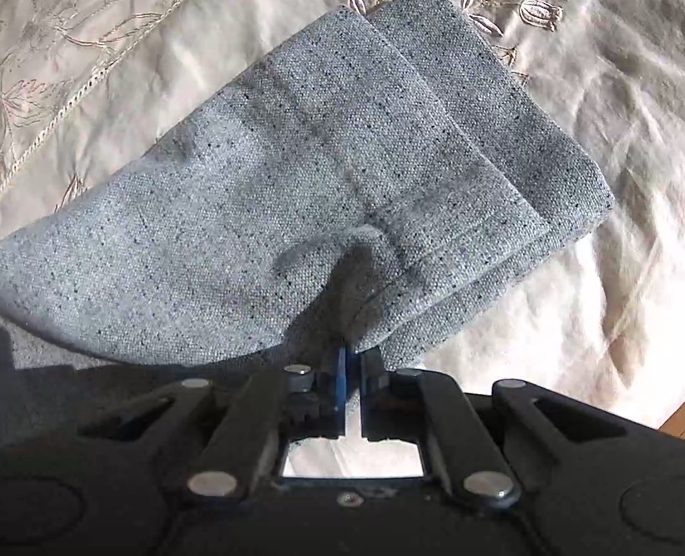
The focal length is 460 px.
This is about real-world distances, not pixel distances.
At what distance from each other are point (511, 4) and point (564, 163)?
0.085 meters

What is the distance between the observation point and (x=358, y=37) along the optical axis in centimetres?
16.6

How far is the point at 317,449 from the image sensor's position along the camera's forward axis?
185mm

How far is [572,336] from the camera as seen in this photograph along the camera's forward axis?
178 mm

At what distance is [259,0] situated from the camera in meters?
0.212

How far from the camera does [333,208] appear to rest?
0.162 meters

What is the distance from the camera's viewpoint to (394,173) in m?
0.159

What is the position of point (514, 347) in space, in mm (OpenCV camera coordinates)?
(69, 29, 180)

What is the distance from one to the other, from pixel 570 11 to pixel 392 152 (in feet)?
0.387

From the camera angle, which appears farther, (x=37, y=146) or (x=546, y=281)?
(x=37, y=146)

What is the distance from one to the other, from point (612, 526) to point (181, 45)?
26.2cm

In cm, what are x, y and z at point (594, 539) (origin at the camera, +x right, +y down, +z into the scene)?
(3.0, 3.2, 4.4)

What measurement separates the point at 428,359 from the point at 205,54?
0.184 metres

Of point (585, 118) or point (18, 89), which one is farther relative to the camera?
point (18, 89)

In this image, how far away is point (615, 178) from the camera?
17.1cm

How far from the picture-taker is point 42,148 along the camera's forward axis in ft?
0.786
